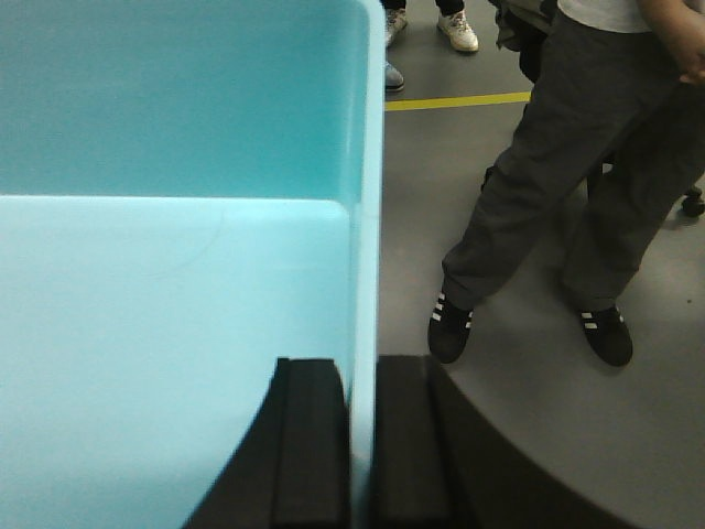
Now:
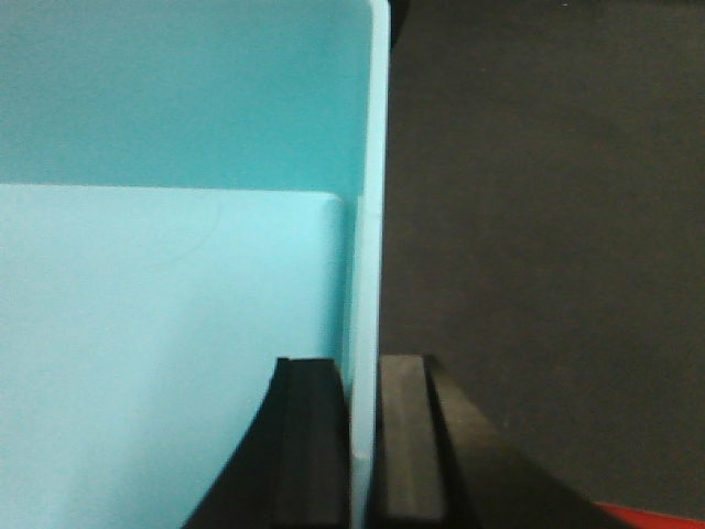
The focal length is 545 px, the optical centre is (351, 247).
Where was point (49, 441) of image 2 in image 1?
[147, 383]
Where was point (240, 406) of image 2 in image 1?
hidden
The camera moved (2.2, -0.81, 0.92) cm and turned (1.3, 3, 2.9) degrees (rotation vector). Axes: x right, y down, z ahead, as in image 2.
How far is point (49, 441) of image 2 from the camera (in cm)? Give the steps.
Match in image 1: (147, 383)
Lens distortion: small
Corrected for the turn = (147, 383) rotated by (-1.3, -3, -2.9) degrees = (120, 410)
Parallax in x = 120 - 49 = 71 px
Pixels from centre = 120 - 351 = -231 px
Depth = (focal length × move right - pixels from centre × move ahead) / parallax = (545 × 2.2 - (-231) × 0.92) / 71 = (1199 - (-212.52)) / 71 = 1411.52 / 71 = 19.9 cm
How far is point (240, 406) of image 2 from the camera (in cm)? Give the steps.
Match in image 1: hidden, so can't triangulate
Depth ≈ 20.9 cm
